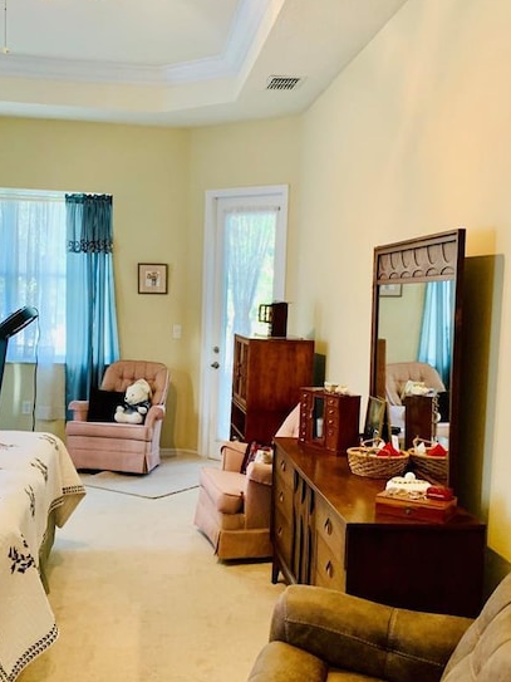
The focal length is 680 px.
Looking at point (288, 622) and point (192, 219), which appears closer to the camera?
point (288, 622)

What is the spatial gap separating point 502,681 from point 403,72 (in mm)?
2854

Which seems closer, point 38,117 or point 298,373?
point 298,373

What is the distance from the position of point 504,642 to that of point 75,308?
5102mm

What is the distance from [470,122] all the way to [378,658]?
75.6 inches

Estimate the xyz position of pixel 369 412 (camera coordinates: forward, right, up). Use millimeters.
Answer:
(3191, 532, -337)

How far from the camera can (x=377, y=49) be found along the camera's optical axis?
12.1 feet

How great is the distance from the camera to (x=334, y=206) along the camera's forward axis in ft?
14.7

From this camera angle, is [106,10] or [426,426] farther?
[106,10]

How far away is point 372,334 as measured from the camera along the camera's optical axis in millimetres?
3406

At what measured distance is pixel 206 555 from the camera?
3752mm

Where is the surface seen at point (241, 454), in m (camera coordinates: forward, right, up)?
(4.04, -0.08, -0.68)

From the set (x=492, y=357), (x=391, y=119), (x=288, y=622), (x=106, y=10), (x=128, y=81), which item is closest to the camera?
(x=288, y=622)

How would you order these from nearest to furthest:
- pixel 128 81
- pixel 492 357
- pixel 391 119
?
pixel 492 357
pixel 391 119
pixel 128 81

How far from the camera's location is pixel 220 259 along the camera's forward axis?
5992mm

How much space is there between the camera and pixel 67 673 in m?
2.51

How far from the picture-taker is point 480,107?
8.35 ft

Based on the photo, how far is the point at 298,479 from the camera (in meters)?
2.98

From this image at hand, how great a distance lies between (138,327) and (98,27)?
99.1 inches

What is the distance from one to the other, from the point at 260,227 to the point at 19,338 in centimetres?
233

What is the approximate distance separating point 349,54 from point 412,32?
886 millimetres

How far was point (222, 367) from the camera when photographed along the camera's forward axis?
19.6 ft

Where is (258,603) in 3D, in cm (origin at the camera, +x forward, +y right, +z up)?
(319, 1, -125)
